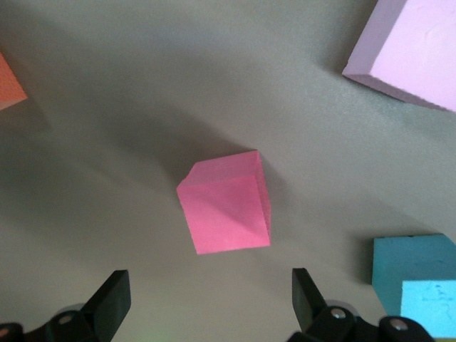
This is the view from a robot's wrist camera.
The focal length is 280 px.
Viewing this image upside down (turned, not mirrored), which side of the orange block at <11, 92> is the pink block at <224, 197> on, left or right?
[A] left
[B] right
[A]

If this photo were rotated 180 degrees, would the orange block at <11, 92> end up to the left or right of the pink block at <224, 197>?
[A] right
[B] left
[A]

